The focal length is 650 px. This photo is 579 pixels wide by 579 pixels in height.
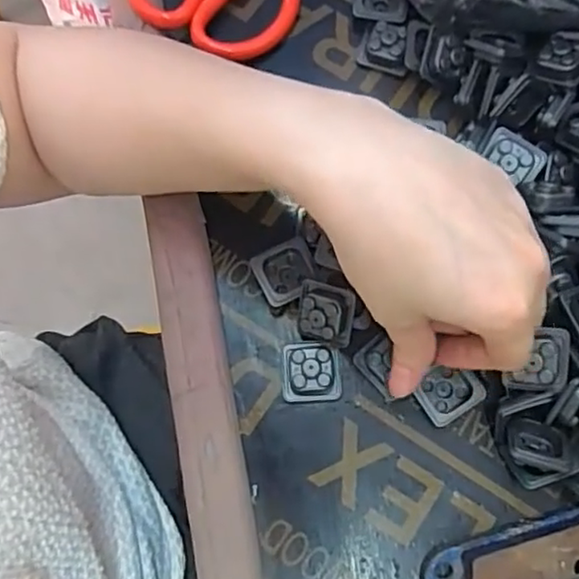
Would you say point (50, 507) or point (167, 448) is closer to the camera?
point (50, 507)

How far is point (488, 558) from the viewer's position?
0.911ft

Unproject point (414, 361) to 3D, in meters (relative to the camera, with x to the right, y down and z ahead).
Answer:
(0.058, 0.033, 0.294)

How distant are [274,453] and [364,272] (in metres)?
0.125

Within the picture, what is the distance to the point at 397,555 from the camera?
309 mm

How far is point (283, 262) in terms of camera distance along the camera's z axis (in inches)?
13.64

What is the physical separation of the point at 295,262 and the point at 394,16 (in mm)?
156

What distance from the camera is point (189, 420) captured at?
32.5 cm

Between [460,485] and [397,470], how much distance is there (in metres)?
0.032

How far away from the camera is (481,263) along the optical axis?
23.2 cm

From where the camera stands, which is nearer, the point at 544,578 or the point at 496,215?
the point at 496,215

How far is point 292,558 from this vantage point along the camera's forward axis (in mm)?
312

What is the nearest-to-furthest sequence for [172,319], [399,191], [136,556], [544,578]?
[399,191], [544,578], [172,319], [136,556]

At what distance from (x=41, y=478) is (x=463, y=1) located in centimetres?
31.7

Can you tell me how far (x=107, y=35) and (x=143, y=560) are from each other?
0.998 ft

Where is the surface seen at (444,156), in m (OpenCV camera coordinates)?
(0.058, -0.049, 0.241)

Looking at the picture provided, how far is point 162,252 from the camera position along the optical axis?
34.9 centimetres

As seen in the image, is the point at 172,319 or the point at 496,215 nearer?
the point at 496,215

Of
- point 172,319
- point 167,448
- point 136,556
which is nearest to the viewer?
point 172,319

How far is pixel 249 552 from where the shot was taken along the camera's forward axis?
30.6cm

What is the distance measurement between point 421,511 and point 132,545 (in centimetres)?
19.1

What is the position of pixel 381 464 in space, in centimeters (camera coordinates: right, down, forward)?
(4.7, 8.8, 32.2)

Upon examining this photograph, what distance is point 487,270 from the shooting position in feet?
0.761
